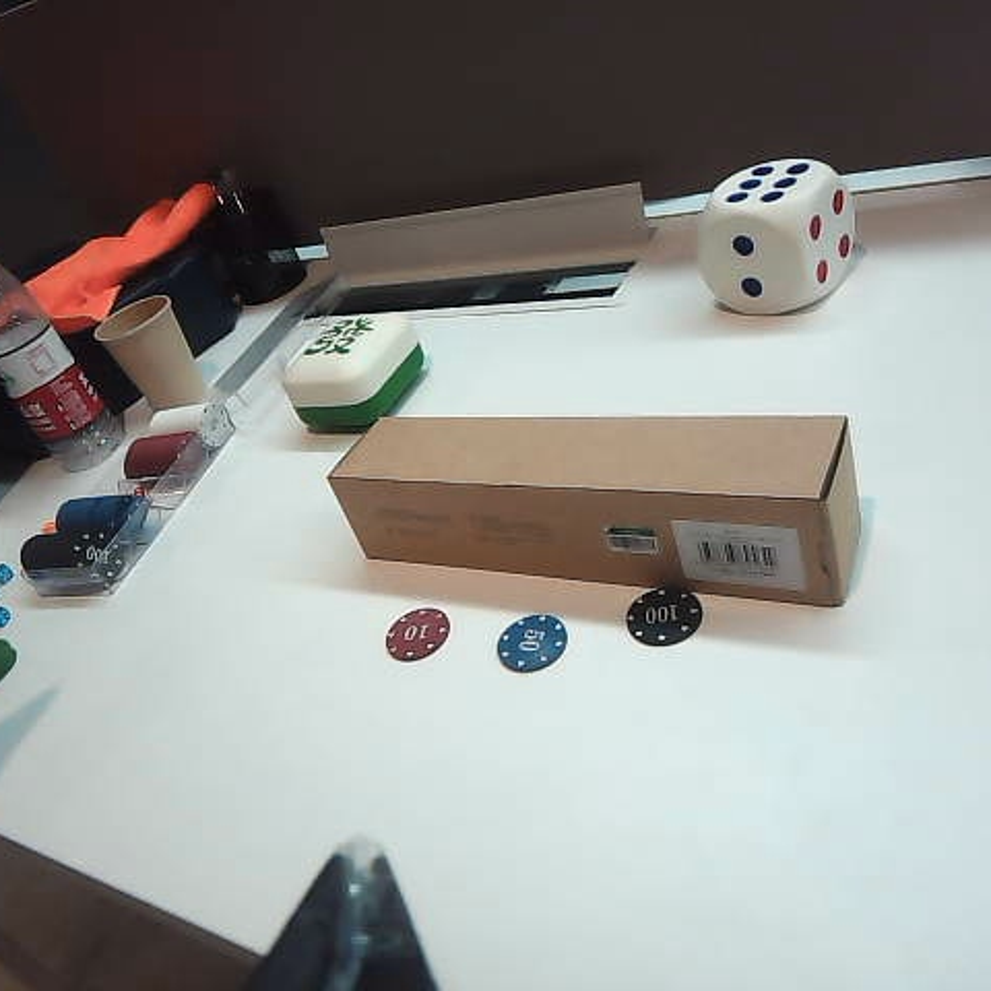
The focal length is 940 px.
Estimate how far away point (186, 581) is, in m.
0.665
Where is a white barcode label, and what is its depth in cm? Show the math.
Location: (719, 552)
Edge pixels: (678, 550), (801, 559)
Size in the image = √((801 - 678)² + (559 - 550)²) = 123 px
True size ≈ 5.9 cm
Depth = focal length · true size / size in the image = 940 · 5.9 / 123 = 45.1 cm
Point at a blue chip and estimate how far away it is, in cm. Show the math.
Location: (531, 641)
Edge pixels: (500, 659), (563, 628)
Size in the image = √((563 - 500)² + (659 - 628)²) = 70 px
True size ≈ 3.7 cm
Depth = focal length · true size / size in the image = 940 · 3.7 / 70 = 49.7 cm
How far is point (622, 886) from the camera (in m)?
0.378
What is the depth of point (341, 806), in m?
0.461
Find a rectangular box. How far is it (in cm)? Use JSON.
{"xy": [711, 504], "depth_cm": 44.6}
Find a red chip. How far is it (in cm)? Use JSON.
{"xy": [418, 634], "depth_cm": 53.7}
